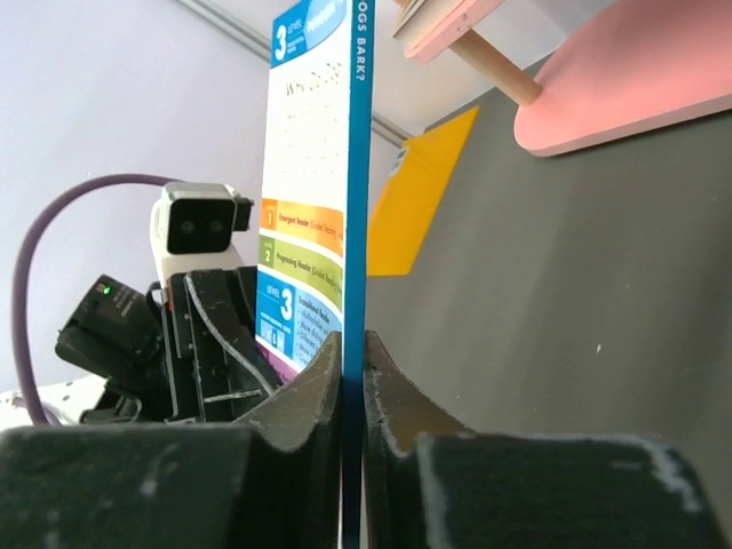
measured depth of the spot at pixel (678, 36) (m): 0.372
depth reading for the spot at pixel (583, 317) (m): 0.361
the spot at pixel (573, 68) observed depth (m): 0.488
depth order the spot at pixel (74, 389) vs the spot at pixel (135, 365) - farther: spot at pixel (74, 389)
